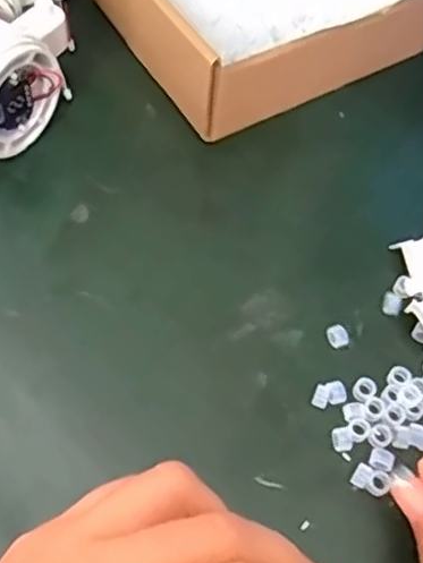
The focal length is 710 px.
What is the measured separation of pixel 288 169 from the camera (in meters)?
0.36

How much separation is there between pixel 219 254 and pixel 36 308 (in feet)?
0.28

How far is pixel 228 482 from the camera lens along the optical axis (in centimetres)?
27.2

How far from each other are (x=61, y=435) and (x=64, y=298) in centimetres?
6.0

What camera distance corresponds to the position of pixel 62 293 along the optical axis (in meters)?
0.31

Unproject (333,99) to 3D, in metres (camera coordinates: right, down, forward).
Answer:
(0.066, -0.098, 0.381)

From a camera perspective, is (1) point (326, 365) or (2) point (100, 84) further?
(2) point (100, 84)

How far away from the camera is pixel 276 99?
0.36 meters

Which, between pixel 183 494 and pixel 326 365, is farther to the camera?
pixel 326 365

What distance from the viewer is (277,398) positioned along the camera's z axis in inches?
11.41

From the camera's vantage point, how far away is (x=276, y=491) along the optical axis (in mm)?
273

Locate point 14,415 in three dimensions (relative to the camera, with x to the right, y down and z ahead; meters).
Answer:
(-0.078, 0.052, 0.280)

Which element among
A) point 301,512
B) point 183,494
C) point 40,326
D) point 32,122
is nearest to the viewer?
point 183,494

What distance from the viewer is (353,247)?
0.33 meters

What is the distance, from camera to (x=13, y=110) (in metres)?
0.32

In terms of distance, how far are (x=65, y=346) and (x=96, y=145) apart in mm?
110

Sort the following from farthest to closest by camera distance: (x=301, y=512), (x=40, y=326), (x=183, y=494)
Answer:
(x=40, y=326)
(x=301, y=512)
(x=183, y=494)

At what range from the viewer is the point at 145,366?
0.970 ft

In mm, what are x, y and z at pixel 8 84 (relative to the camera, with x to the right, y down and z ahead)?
(-90, -87, 311)

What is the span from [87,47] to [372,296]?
20.7cm

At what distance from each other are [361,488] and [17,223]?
0.19 m

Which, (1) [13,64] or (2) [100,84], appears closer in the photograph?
(1) [13,64]
